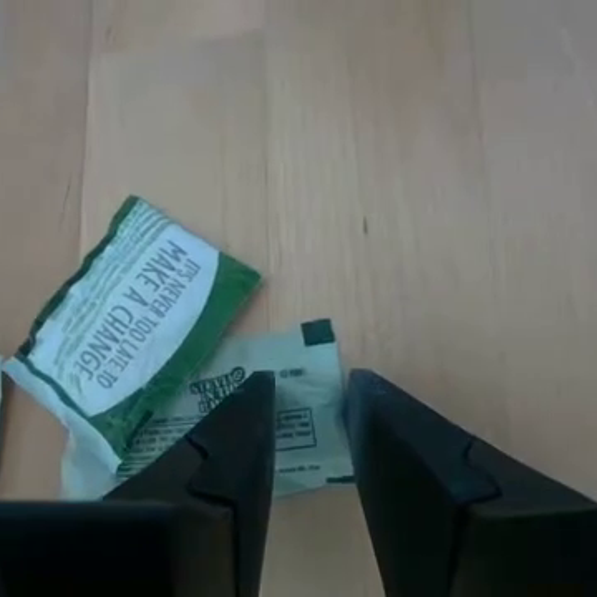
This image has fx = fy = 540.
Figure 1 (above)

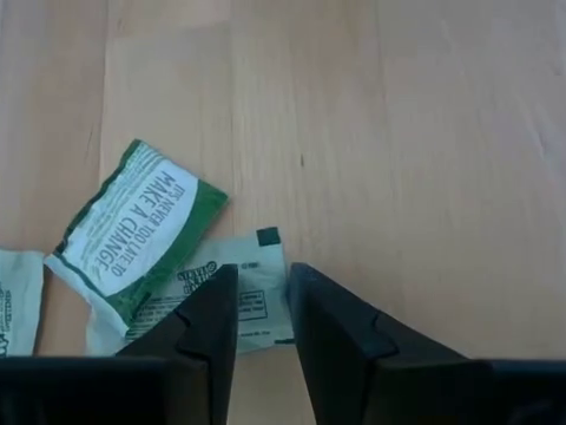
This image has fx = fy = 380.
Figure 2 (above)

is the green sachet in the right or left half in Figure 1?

left

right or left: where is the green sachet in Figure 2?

left

